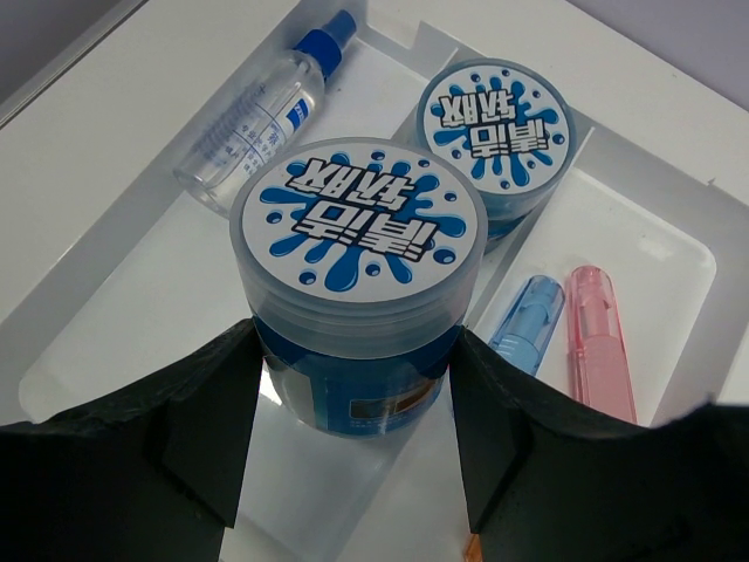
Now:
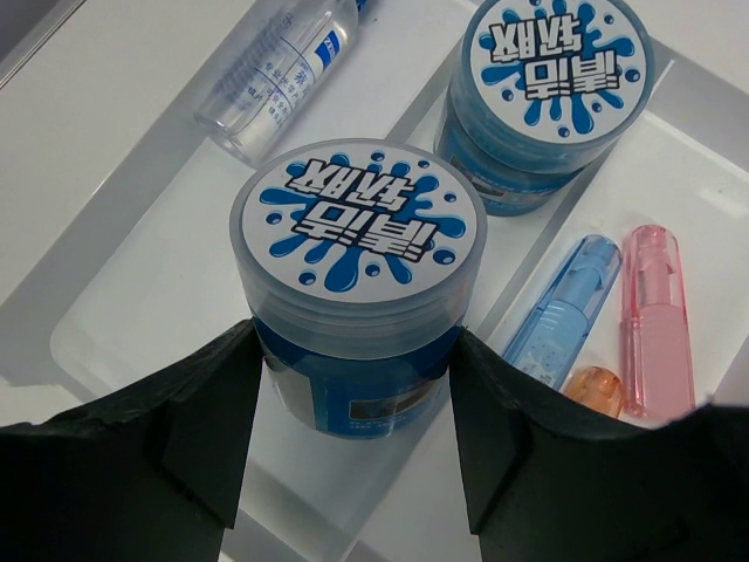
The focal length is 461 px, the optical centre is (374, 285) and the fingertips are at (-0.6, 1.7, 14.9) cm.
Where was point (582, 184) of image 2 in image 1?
[525, 231]
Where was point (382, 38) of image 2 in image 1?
[345, 105]
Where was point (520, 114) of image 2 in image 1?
[467, 169]
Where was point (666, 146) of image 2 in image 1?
[594, 198]
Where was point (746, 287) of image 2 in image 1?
[672, 319]
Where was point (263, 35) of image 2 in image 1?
[239, 102]
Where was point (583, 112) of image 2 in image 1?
[520, 169]
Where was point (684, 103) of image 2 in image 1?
[605, 162]
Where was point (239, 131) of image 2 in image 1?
[216, 185]
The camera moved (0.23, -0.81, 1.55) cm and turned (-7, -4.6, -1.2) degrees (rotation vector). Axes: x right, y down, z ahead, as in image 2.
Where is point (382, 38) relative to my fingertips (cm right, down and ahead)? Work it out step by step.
Match in image 1: (345, 105)
Lens distortion: small
Without the rotation = (345, 105) rotated by (7, 4.6, 1.2) degrees = (386, 37)
Disparity in x = 386 - 382 = 4 px, too small to triangulate
Depth by eye ~ 22.6 cm
Right of the camera = (x - centre x) * depth / focal length = (382 - 374) * 22.6 / 461 = 0.4 cm
Down from the camera = (y - centre y) * depth / focal length = (38 - 285) * 22.6 / 461 = -12.1 cm
Offset = (right, down, depth) - fingertips = (0.4, -12.1, 22.6) - (-0.6, 1.7, 14.9) = (1.0, -13.8, 7.7) cm
If I closed now, would that point be between the fingertips? no
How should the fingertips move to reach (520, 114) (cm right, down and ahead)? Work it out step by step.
Match in image 1: (467, 169)
Lens distortion: small
Without the rotation = (467, 169) rotated by (7, 4.6, 1.2) degrees = (514, 106)
Disparity in y = 106 - 114 = -8 px, too small to triangulate
Depth by eye ~ 16.2 cm
Right of the camera = (x - centre x) * depth / focal length = (520 - 374) * 16.2 / 461 = 5.1 cm
Down from the camera = (y - centre y) * depth / focal length = (114 - 285) * 16.2 / 461 = -6.0 cm
Offset = (right, down, depth) - fingertips = (5.1, -6.0, 16.2) - (-0.6, 1.7, 14.9) = (5.7, -7.7, 1.3) cm
If I closed now, would that point be between the fingertips? no
